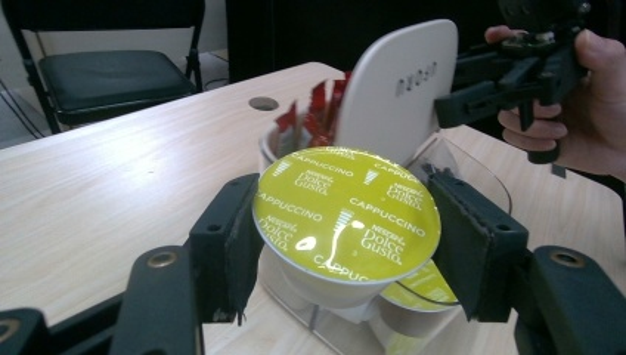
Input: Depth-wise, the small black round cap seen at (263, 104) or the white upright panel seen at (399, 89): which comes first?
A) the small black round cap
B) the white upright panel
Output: B
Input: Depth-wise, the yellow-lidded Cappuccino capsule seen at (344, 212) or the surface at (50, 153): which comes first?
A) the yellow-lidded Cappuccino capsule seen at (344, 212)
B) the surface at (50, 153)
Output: A
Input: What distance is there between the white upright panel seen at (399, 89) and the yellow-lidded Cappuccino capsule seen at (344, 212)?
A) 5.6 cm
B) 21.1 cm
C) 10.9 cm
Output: C
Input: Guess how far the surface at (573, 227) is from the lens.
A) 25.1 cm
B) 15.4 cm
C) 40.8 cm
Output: C
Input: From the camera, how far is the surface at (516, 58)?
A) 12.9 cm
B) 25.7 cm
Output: B
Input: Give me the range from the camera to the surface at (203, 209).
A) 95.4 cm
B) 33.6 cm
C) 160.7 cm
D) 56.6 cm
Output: B
